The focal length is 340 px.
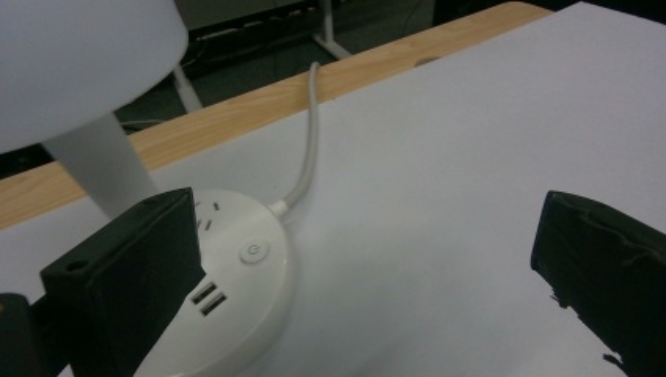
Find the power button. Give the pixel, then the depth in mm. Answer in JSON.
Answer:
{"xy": [253, 253], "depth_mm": 183}

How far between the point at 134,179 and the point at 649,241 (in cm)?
15.2

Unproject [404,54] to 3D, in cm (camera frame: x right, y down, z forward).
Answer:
(8.8, -16.6, 42.0)

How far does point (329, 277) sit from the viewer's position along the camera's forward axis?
0.20 m

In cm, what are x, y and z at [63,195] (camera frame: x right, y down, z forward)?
(-23.1, 0.6, 29.0)

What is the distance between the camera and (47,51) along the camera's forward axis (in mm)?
83

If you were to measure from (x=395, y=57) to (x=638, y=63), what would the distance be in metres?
0.25

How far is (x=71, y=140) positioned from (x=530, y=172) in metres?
0.27

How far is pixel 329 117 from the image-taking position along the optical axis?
312 millimetres

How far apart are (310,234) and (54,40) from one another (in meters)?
0.17

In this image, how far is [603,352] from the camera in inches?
6.66

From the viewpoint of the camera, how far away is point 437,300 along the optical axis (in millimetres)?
191

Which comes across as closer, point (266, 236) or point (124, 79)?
point (124, 79)

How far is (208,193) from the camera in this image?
0.706 feet

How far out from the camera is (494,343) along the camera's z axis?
174 mm

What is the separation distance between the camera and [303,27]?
1.92 metres

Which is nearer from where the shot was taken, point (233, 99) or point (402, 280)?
point (402, 280)

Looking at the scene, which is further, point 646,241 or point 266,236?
point 266,236
